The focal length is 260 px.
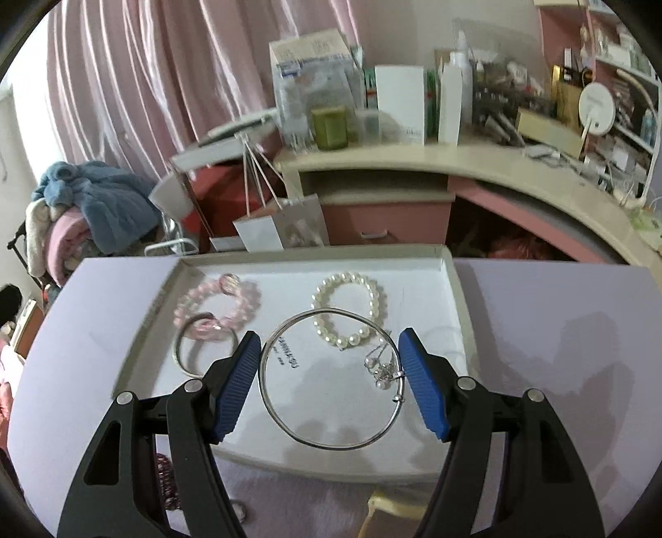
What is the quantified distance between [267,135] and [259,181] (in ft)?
0.367

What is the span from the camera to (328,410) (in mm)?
161

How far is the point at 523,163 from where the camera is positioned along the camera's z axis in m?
0.429

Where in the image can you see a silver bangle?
(331, 379)

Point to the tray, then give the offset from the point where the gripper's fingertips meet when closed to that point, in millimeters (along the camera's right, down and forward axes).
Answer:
(457, 298), offset (103, -12, 61)

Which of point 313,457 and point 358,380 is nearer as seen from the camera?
point 313,457

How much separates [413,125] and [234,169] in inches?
19.26

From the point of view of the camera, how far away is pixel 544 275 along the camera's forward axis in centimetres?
20.5

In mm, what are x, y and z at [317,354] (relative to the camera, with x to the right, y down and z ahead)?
(-10, 68, 195)

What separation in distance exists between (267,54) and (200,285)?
0.800m

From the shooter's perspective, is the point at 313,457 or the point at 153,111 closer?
the point at 313,457

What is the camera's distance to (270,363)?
194mm

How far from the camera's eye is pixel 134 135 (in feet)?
2.407

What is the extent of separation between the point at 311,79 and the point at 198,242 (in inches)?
21.17

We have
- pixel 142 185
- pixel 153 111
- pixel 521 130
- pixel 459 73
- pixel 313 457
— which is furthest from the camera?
pixel 142 185

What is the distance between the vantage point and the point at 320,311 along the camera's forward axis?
8.48 inches

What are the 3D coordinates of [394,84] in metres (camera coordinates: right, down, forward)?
(0.138, -0.399, 0.432)

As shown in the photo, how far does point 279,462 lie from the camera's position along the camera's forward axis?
0.136 meters

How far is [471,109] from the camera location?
1.800ft
